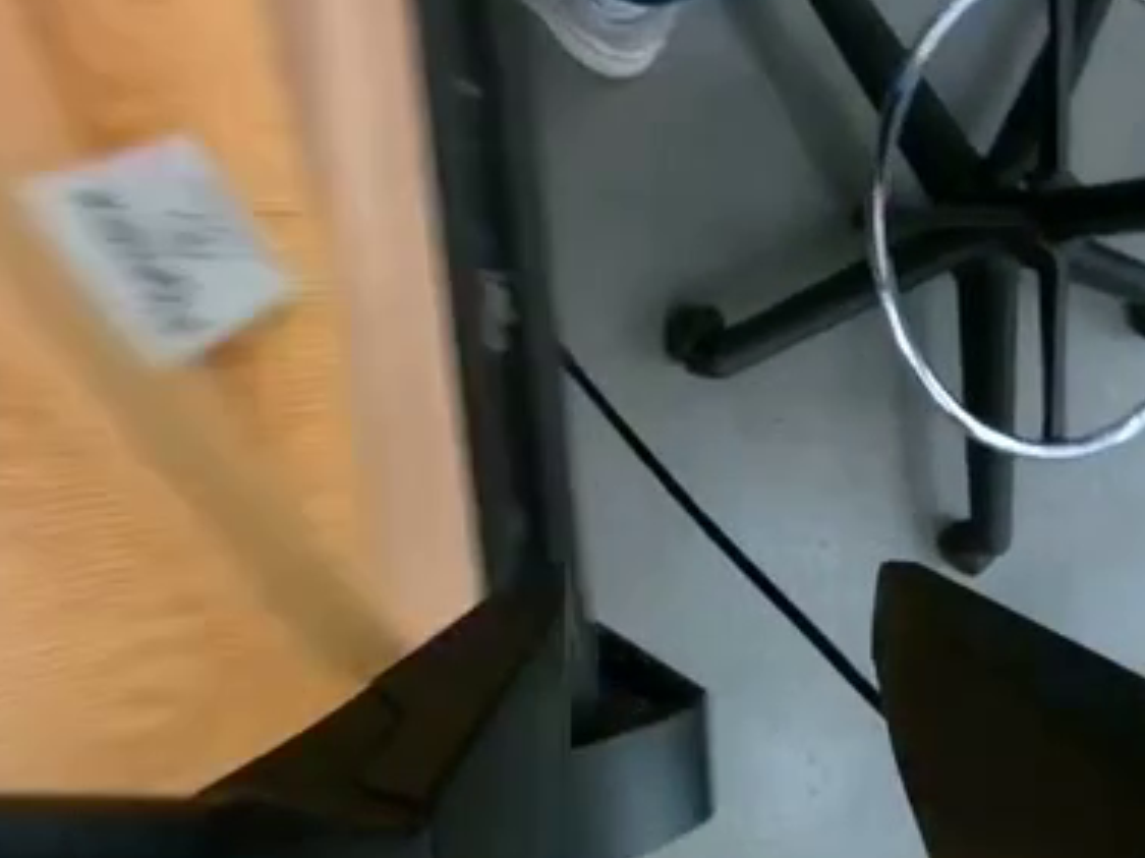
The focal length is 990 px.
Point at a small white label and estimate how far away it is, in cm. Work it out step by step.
Position in the image: (151, 230)
Edge pixels: (100, 160), (227, 335)
Apparent span = √((227 − 100)² + (335 − 160)²) = 216 px
Physical span ≈ 3.1 cm
Depth = focal length × physical span ÷ apparent span = 990 × 3.1 ÷ 216 = 14.2 cm
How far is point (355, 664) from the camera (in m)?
0.17
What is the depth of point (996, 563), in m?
1.13
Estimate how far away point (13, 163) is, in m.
0.14
